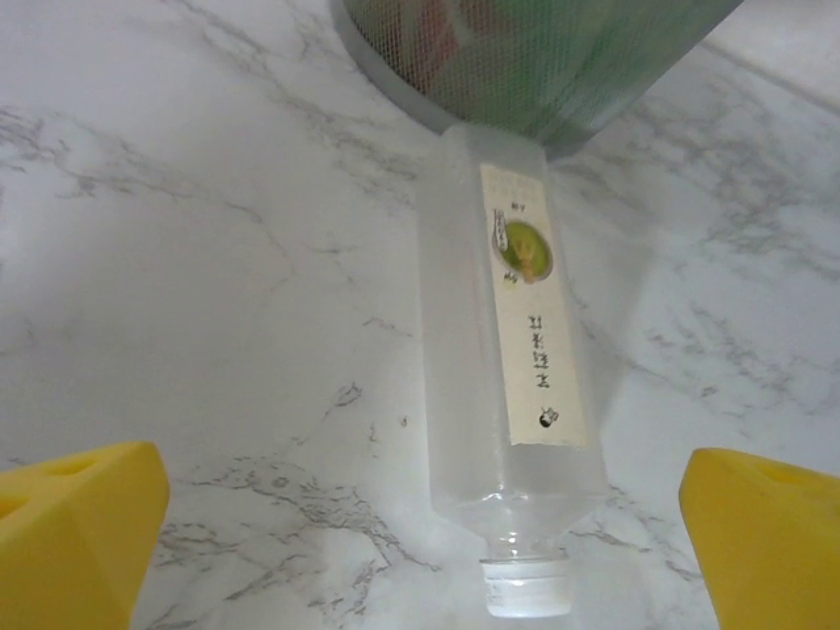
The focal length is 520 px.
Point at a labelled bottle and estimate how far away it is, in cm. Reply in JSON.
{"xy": [517, 473], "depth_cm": 17.2}
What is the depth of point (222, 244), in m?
0.225
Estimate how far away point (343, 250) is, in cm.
24.9
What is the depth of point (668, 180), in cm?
39.1
